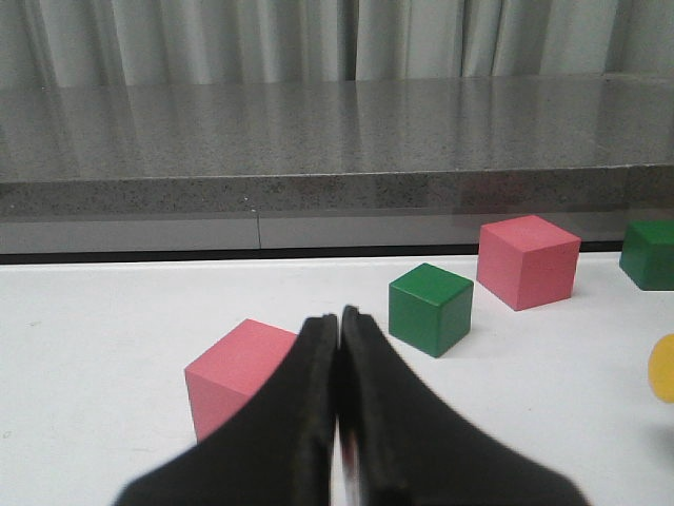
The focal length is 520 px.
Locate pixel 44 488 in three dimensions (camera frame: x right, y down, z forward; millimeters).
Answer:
(-173, 152, 310)

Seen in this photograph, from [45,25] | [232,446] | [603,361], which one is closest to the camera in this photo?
[232,446]

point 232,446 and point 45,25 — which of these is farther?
point 45,25

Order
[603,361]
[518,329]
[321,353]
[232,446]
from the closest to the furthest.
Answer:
[232,446] < [321,353] < [603,361] < [518,329]

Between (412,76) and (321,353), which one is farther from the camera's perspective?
(412,76)

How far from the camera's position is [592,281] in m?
0.50

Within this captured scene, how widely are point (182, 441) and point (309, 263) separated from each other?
0.25 metres

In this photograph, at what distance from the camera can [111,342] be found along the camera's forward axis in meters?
0.44

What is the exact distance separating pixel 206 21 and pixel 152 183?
26.74 inches

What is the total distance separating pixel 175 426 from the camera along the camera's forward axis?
351 millimetres

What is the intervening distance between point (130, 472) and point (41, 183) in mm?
331

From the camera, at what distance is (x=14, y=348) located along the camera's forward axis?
436mm

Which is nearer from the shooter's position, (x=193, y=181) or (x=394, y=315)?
(x=394, y=315)

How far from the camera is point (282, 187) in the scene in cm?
52.4

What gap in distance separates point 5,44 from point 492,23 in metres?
1.01

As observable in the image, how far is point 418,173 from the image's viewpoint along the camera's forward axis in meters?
0.52

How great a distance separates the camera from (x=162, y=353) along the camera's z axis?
0.42 metres

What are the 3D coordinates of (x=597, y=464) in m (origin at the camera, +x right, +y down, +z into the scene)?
(0.156, 0.139, 0.315)

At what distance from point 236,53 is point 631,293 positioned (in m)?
0.93

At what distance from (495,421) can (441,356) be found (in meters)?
0.07

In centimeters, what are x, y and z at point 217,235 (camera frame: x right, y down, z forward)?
(-13.0, 0.4, 56.3)

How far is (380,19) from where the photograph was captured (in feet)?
3.57

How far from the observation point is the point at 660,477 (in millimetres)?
304
